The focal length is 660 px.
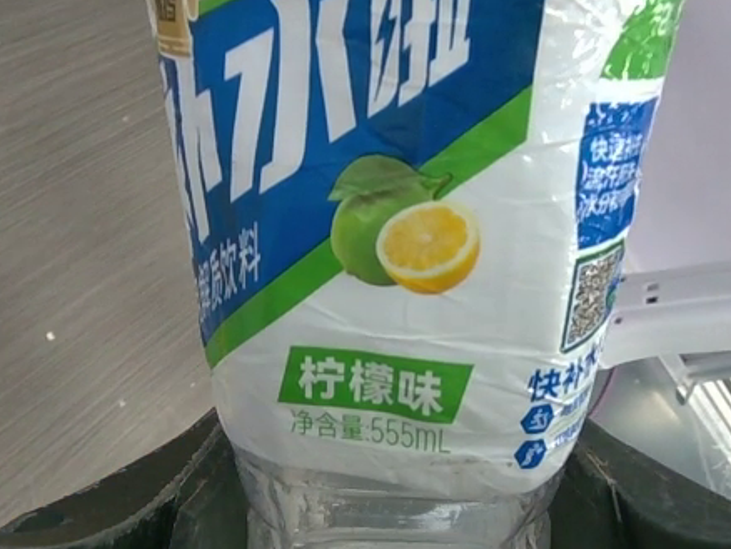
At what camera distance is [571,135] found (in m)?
0.067

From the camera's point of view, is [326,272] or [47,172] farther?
[47,172]

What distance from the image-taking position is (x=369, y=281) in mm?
75

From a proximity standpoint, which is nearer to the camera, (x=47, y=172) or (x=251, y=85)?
(x=251, y=85)

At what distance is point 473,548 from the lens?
0.301 feet

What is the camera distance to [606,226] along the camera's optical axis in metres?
0.072

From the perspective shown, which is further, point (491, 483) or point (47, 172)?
point (47, 172)

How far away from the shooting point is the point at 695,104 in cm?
66.6

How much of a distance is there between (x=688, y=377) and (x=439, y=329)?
2.700 feet

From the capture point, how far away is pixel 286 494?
92mm

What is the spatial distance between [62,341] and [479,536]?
0.406 m

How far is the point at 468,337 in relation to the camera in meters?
0.076

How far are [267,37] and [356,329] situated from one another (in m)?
0.033

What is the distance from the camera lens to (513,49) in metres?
0.063

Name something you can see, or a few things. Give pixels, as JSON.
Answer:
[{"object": "small clear bottle", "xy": [413, 246]}]

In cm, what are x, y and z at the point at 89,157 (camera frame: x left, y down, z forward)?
(19.4, -8.2, 48.3)

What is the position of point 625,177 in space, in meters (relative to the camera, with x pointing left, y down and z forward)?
(-0.029, -0.011, 0.071)

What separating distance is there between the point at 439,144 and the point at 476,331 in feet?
0.072
